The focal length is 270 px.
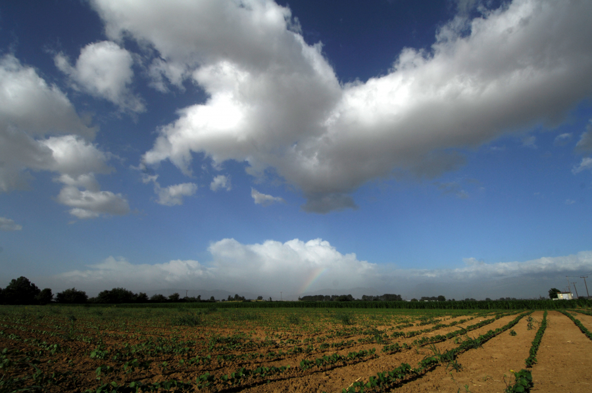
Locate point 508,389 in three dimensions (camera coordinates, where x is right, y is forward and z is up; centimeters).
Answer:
(533, 670, -483)

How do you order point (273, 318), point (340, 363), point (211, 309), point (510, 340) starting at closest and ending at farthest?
point (340, 363), point (510, 340), point (273, 318), point (211, 309)

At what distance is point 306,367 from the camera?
368 inches

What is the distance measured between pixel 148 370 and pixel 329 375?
19.6ft

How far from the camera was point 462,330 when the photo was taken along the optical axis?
1941 cm

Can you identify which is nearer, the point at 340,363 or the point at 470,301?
the point at 340,363

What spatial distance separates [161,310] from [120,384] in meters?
47.9

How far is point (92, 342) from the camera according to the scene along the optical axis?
14195 mm

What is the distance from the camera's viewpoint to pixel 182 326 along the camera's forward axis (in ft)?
79.7

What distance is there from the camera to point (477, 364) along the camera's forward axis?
9992 mm

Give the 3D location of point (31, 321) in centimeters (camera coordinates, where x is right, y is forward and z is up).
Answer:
(-2577, 2612, -1216)

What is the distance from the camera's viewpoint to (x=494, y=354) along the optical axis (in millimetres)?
11742

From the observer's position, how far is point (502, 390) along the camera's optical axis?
723 centimetres

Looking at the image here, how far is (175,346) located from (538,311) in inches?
2655

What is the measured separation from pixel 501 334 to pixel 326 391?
17883 mm

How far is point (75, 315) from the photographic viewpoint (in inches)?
1363

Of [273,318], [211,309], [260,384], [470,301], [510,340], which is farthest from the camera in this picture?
[470,301]

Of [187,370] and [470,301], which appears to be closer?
[187,370]

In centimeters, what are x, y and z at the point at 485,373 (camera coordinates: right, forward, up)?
(626, 884, -585)

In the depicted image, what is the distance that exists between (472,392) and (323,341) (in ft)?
32.4

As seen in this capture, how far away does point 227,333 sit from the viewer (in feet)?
65.1

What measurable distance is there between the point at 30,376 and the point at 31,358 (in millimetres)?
5642
